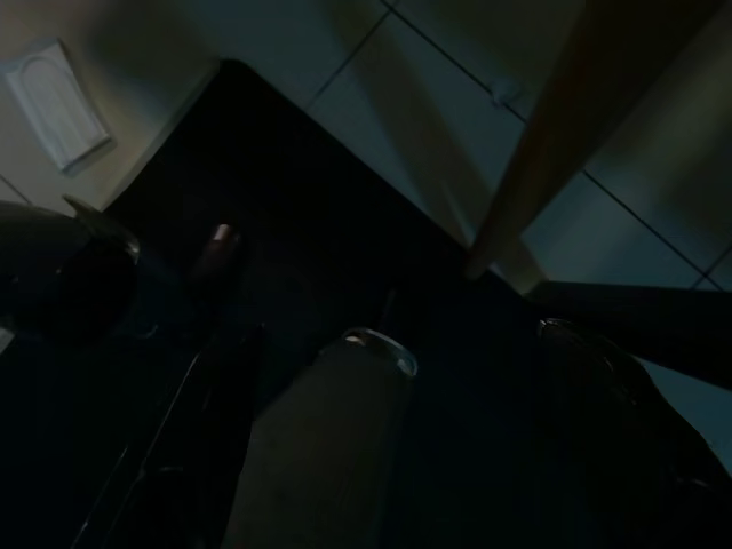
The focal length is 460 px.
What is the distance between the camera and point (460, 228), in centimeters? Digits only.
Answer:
62.0
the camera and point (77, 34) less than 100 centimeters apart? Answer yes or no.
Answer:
yes
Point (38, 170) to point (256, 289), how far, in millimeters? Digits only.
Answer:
352
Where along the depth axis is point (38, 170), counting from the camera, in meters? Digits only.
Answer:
0.648
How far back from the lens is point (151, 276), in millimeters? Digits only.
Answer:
410
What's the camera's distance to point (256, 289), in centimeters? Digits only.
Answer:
63.2
